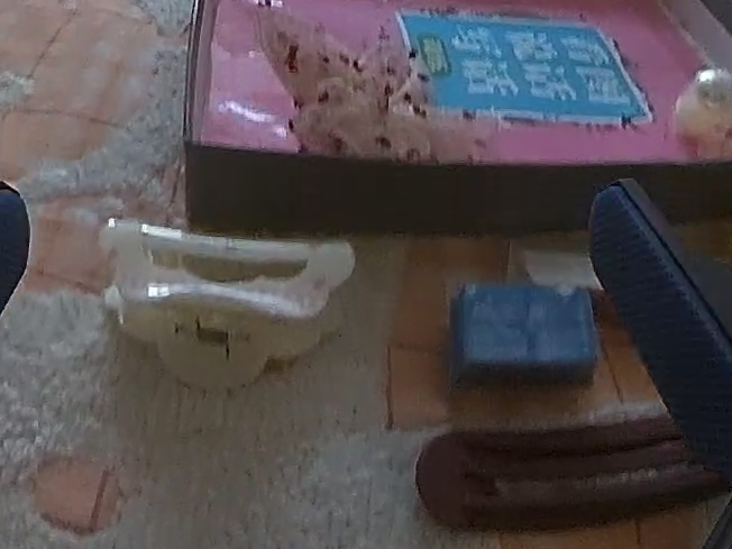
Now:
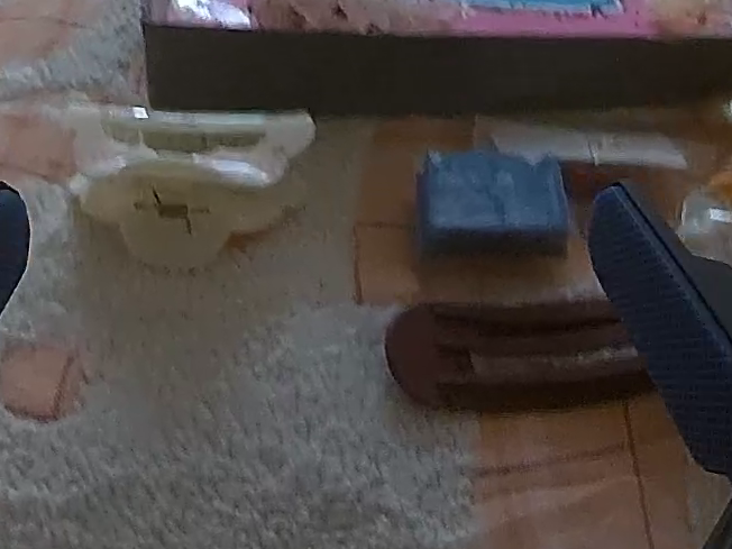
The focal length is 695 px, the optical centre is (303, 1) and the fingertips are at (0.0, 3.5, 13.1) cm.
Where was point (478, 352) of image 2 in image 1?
[503, 477]
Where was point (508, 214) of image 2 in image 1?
[538, 348]
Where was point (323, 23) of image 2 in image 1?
[366, 148]
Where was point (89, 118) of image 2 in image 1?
[129, 238]
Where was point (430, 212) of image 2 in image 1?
[464, 345]
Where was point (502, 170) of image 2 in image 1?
[535, 303]
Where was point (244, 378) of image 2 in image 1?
[278, 501]
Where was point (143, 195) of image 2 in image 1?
[183, 320]
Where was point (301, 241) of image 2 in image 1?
[336, 366]
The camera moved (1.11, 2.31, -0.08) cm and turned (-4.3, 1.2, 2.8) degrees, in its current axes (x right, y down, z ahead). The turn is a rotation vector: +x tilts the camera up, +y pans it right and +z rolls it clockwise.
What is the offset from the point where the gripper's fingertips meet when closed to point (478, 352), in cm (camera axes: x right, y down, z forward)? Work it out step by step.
Match in image 1: (503, 477)
Lens distortion: too large to triangulate
Depth ~ 16.2 cm
Right of the camera ~ 4.6 cm
Down from the camera ~ 9.3 cm
From the fingertips = (right, down, depth) - fingertips = (4.6, 9.3, 16.2) - (0.0, 3.5, 13.1) = (4.6, 5.8, 3.1) cm
Between the fingers? no
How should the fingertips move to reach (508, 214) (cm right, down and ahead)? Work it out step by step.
Match in image 1: (538, 348)
Lens distortion: too large to triangulate
Depth ~ 17.9 cm
Right of the camera ~ 5.6 cm
Down from the camera ~ 5.9 cm
From the fingertips = (right, down, depth) - fingertips = (5.6, 5.9, 17.9) - (0.0, 3.5, 13.1) = (5.6, 2.4, 4.8) cm
Between the fingers? no
